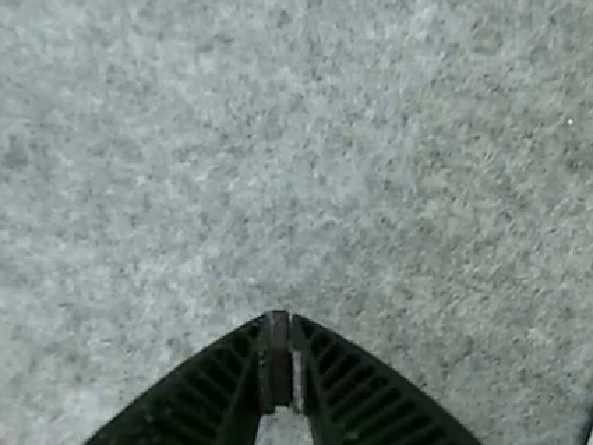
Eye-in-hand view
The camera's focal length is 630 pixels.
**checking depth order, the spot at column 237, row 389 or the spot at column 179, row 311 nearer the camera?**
The spot at column 237, row 389.

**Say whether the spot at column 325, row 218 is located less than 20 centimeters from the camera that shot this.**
Yep.

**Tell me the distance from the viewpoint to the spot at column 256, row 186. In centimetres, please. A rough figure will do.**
13 centimeters.

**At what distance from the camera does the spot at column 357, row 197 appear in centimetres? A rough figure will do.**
13 centimeters.

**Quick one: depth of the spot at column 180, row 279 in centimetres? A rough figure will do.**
13 centimeters.

